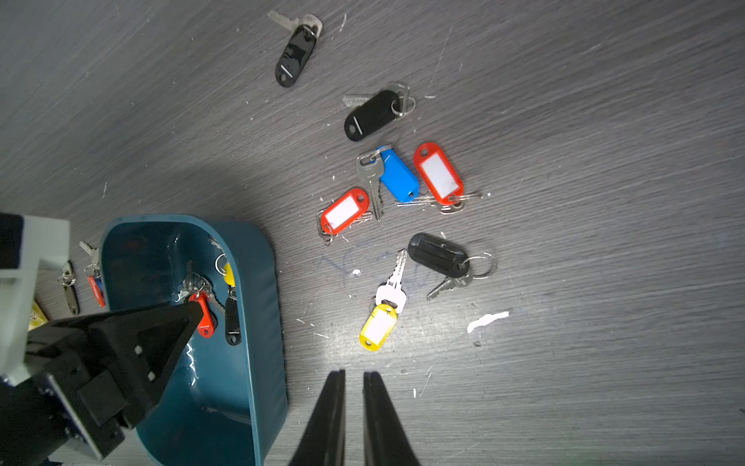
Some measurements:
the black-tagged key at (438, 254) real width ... 24 mm.
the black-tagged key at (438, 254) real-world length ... 50 mm.
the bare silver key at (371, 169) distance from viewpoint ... 217 mm.
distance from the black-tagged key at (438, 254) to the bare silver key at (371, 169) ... 85 mm.
